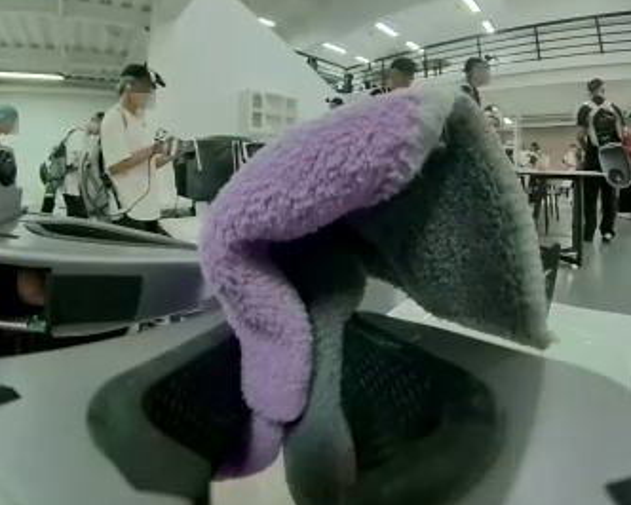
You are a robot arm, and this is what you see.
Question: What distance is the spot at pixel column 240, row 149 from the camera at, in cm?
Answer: I'd say 239.6 centimeters.

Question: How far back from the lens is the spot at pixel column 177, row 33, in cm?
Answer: About 244.7 centimeters from the camera.

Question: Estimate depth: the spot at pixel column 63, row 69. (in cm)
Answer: The spot at pixel column 63, row 69 sits about 279.8 centimeters away.

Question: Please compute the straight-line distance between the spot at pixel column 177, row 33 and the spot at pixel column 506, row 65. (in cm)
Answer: Looks like 547.1 centimeters.

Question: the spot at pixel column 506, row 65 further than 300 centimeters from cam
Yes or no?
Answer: Yes.

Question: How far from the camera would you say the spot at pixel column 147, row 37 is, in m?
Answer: The spot at pixel column 147, row 37 sits about 2.376 meters away.

